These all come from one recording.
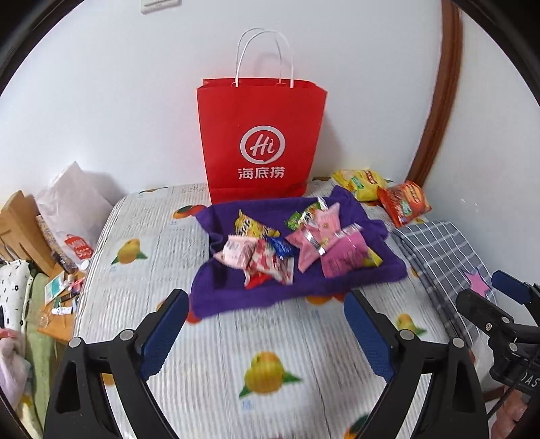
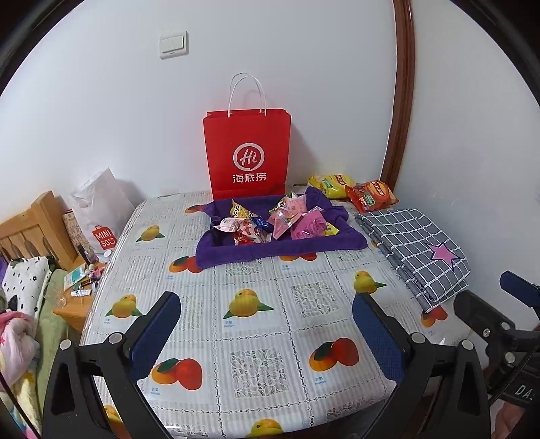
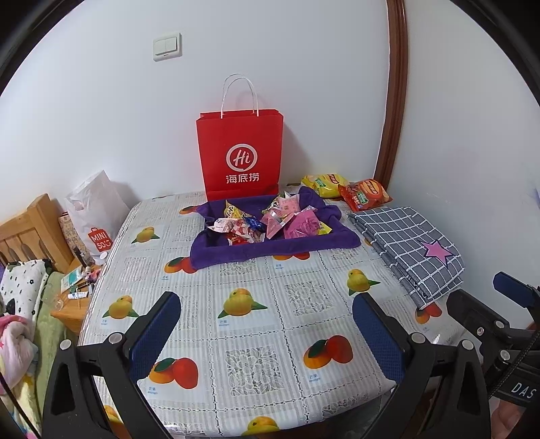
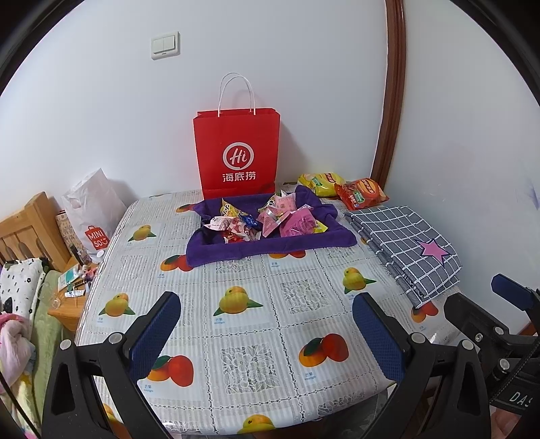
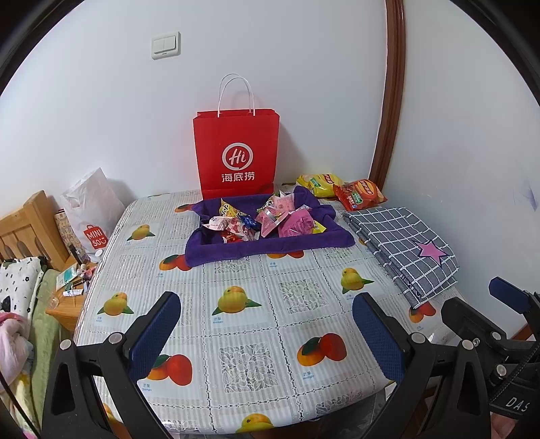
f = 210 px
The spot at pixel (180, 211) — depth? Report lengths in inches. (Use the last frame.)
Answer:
23.4
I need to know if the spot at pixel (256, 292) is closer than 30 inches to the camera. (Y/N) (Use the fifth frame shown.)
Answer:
Y
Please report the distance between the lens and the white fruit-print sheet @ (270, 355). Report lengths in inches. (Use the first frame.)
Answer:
10.0
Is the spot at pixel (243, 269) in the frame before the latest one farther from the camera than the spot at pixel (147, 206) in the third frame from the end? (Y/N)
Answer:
N
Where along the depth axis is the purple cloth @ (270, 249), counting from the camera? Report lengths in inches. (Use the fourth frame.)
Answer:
17.7
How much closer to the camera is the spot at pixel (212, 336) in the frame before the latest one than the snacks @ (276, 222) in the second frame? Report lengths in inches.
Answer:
6.8
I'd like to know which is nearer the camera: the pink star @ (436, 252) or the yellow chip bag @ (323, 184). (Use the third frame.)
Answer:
pink star
